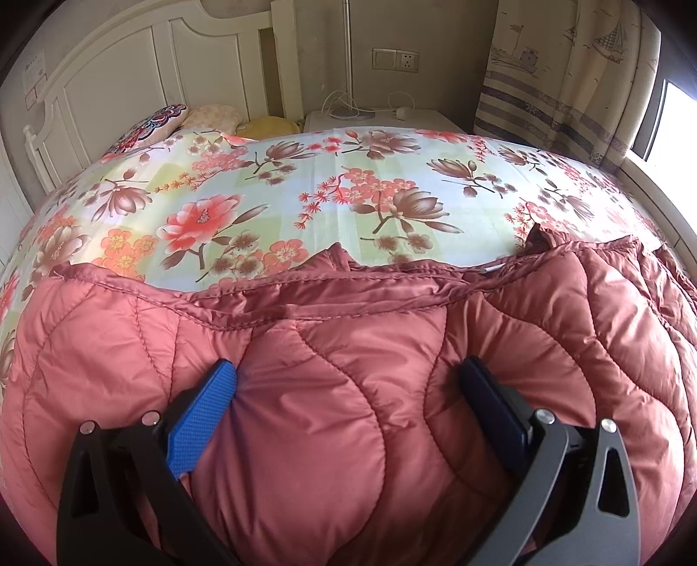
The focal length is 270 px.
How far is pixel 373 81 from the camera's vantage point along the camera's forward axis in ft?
2.483

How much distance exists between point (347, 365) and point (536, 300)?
0.301 ft

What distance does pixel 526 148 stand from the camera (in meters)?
0.321

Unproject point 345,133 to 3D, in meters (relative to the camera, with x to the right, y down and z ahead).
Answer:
(-0.003, -0.199, 0.309)

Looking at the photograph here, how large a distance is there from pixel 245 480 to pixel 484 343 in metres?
0.108

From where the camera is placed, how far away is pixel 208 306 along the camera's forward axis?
0.122 m

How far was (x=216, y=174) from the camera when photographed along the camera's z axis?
258mm

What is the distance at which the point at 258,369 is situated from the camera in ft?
0.338

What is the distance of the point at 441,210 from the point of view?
0.674 feet

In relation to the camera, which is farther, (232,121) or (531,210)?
(232,121)

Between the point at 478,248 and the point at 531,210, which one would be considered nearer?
the point at 478,248

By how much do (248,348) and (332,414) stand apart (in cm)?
4.9

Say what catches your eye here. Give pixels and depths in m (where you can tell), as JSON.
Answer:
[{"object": "floral bed sheet", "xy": [304, 183], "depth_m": 0.232}, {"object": "nightstand", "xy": [379, 117], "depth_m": 0.748}, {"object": "curtain", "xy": [566, 65]}, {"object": "white headboard", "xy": [130, 78]}, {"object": "dusty-red quilted jacket", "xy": [544, 314], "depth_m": 0.098}]

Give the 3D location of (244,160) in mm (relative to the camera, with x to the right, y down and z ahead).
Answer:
(-120, -147, 273)

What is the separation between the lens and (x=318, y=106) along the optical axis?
819 millimetres

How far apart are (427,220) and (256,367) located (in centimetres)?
16.1

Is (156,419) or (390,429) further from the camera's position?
(390,429)

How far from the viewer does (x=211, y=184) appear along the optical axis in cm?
24.5
